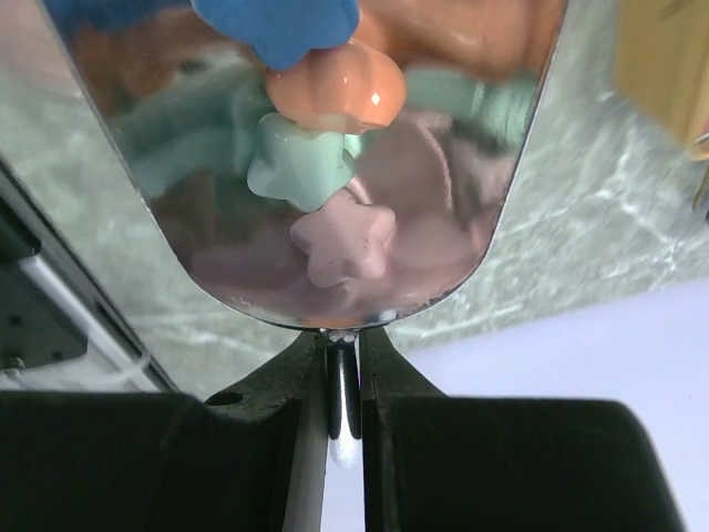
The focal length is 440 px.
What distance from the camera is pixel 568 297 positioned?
1.398 feet

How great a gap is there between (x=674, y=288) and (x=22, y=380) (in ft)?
2.107

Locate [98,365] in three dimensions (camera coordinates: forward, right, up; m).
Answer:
(0.282, -0.174, -0.066)

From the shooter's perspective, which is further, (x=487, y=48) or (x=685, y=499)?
(x=685, y=499)

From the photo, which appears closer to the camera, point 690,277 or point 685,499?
point 685,499

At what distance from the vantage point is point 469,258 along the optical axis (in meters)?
0.091

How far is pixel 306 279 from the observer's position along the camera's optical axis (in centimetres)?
8.9

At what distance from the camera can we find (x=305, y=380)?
86mm

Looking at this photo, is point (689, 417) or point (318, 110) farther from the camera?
point (689, 417)

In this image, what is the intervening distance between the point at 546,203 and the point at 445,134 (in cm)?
24.3

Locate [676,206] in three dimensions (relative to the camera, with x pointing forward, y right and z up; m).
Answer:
(0.345, 0.251, 0.046)

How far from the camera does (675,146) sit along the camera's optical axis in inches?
11.12

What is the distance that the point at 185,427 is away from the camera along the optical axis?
3.3 cm

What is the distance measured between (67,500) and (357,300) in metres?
0.066

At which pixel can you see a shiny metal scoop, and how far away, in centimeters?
(438,238), 8.7 centimeters

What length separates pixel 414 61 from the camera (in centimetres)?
6.7

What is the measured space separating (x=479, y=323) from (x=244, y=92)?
37.5 cm

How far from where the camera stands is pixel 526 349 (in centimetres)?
47.5
